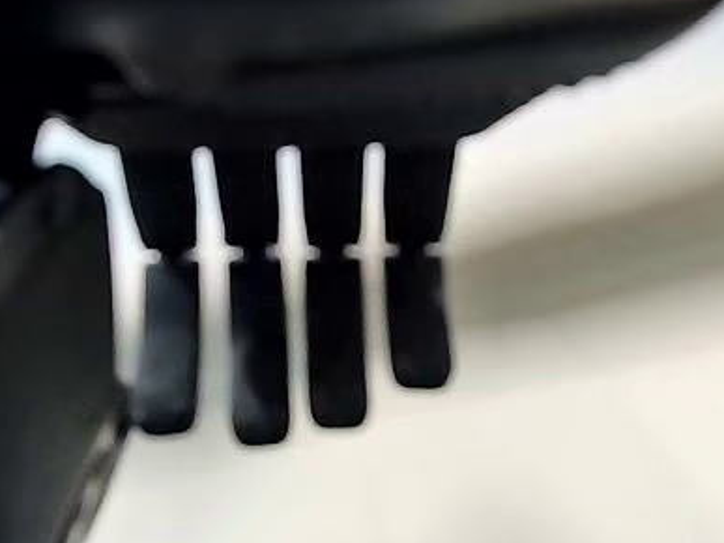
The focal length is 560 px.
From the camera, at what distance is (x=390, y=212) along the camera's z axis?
100mm

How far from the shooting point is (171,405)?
0.09 metres

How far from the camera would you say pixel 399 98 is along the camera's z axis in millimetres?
61

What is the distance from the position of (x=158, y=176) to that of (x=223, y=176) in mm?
11

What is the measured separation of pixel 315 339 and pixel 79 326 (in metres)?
0.04

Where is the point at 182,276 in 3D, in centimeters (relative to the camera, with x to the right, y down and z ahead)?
(-3.4, 0.1, 10.4)

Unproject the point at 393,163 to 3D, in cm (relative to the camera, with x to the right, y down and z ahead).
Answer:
(0.5, -1.8, 9.3)

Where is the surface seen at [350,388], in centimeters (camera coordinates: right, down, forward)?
(-0.2, 2.1, 10.0)

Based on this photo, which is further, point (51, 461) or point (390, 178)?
point (390, 178)

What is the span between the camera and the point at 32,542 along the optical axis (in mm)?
64

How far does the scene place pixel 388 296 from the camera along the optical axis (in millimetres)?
109

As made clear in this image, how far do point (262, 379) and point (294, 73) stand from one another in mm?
57

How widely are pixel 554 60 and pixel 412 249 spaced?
0.05 metres

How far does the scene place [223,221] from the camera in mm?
93

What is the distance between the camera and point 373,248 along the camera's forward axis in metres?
0.12

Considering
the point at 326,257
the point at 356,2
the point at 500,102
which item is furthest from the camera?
the point at 326,257

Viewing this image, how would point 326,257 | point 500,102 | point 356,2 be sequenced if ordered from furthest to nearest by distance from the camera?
1. point 326,257
2. point 500,102
3. point 356,2

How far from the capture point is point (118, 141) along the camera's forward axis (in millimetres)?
68

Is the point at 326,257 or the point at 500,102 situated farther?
the point at 326,257

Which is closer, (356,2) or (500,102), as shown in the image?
(356,2)

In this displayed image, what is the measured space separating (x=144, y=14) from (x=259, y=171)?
0.04 m

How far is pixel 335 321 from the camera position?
102 millimetres
